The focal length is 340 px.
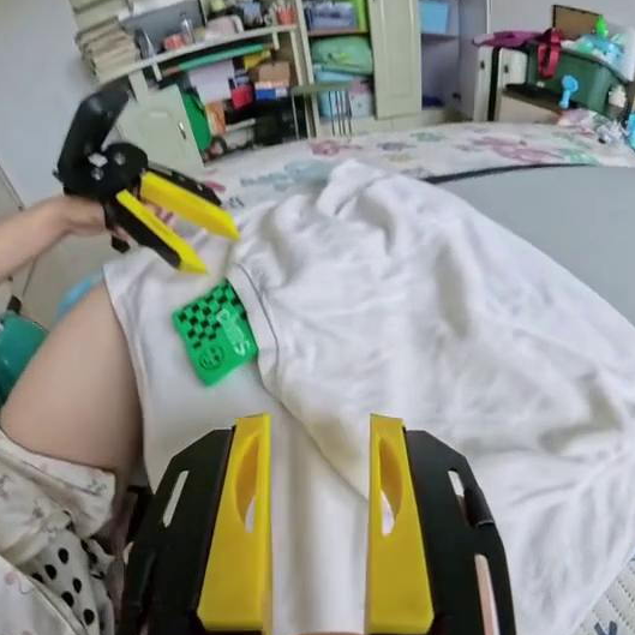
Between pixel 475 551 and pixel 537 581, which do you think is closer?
pixel 475 551

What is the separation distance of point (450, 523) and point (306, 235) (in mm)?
410

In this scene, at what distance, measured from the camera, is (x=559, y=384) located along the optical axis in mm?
248

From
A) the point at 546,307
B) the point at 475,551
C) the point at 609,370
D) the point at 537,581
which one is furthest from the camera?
the point at 546,307

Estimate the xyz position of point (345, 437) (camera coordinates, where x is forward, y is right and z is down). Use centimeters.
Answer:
(23.7, 2.1, 8.6)

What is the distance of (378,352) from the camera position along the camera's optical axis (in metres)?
0.296

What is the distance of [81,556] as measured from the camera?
0.797 feet

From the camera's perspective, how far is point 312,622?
0.146 meters

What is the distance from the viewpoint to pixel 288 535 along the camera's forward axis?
19.1cm

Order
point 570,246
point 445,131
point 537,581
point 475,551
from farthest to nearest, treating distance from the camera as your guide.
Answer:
1. point 445,131
2. point 570,246
3. point 537,581
4. point 475,551

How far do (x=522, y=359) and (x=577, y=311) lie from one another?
117 mm

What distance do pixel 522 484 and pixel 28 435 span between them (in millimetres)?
535

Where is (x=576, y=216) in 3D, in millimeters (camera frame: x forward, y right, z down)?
(480, 423, -201)

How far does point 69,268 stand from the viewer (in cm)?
217.7

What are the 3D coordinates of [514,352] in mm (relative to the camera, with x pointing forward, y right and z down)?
(279, 177, 21)

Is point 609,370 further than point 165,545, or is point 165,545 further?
point 609,370

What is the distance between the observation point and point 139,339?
1.175ft

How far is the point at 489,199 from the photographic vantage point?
0.518 metres

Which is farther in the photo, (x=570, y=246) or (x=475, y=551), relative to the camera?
(x=570, y=246)

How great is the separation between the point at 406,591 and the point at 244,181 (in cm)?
77.1

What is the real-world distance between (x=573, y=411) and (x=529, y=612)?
0.164m

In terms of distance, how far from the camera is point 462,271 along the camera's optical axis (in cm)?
37.0
